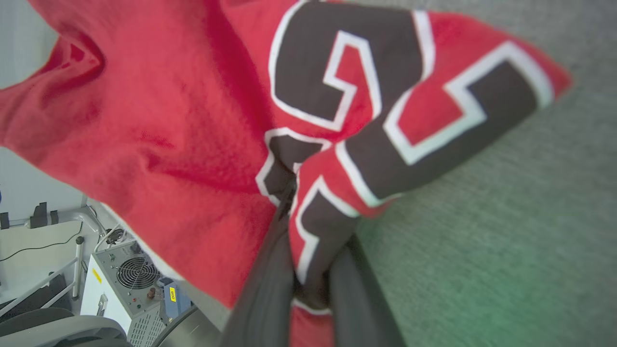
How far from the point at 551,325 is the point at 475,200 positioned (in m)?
0.043

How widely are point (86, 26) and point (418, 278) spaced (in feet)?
0.643

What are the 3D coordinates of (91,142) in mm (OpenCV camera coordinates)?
(-111, -15, 118)

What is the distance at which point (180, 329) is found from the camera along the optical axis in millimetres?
338

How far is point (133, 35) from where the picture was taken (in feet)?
0.354

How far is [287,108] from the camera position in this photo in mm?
85

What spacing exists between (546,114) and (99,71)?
18.8cm

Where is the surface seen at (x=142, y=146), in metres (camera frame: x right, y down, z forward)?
(-0.077, -0.012, 0.110)

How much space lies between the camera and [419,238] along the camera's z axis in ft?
0.259

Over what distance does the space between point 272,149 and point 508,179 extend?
0.259ft

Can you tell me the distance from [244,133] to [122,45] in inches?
3.18

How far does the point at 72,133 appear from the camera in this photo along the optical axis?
119mm

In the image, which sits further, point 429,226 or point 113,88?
point 113,88

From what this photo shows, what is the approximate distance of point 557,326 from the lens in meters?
0.064

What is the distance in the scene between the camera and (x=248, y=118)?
0.308 ft

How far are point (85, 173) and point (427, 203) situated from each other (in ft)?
0.503

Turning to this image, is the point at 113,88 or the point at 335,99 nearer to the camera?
the point at 335,99

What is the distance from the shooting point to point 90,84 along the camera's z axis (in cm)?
12.0

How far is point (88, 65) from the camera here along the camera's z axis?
11.9cm

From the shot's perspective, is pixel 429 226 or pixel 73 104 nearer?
pixel 429 226

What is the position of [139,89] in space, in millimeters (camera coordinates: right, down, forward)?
(-79, -39, 110)

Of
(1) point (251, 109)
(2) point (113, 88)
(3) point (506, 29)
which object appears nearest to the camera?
(3) point (506, 29)

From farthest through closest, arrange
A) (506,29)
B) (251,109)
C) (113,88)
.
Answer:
1. (113,88)
2. (251,109)
3. (506,29)
